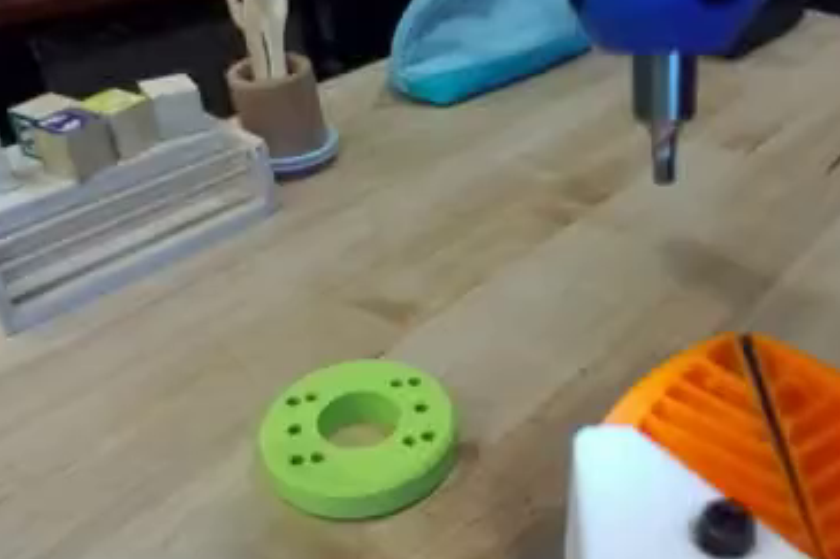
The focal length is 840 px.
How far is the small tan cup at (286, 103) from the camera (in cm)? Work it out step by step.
True size: about 5.7 cm
Edges: (238, 114), (319, 97)
Size in the image = sqrt((319 - 238)^2 + (114 - 97)^2) = 83 px
Depth = focal length * true size / size in the image = 840 * 5.7 / 83 = 57.7 cm
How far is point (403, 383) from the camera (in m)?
0.403
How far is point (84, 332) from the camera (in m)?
0.462
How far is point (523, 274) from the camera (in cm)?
51.4
